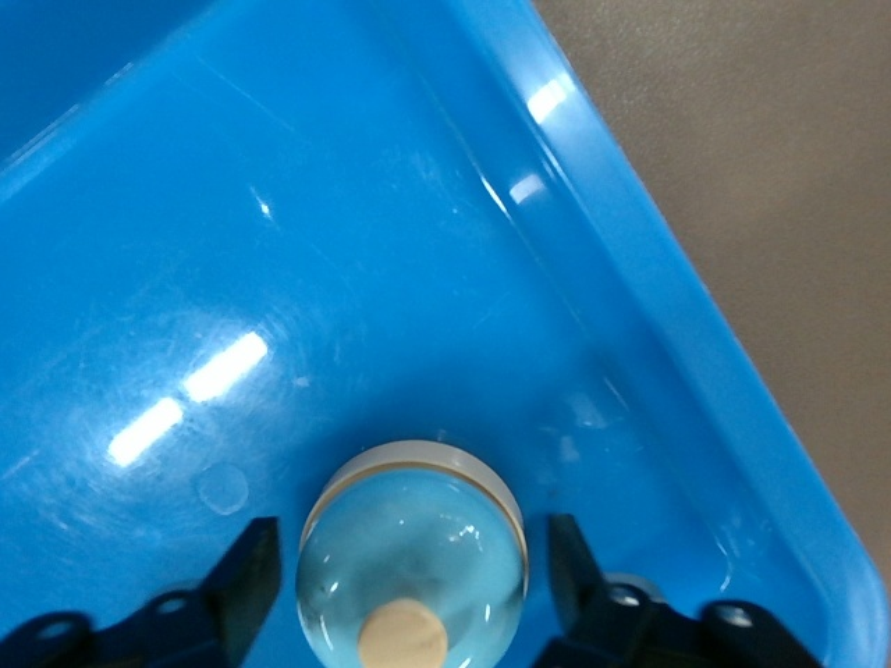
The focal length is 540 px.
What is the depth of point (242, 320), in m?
0.151
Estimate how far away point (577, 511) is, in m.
0.155
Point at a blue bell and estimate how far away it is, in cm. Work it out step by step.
Pixel: (414, 551)
Edge pixels: (300, 553), (528, 553)
Span in the image = 528 - 300 = 228 px
Real span ≈ 5.8 cm
Distance from the camera = focal length · real span / span in the image = 540 · 5.8 / 228 = 13.7 cm
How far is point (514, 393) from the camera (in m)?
0.151
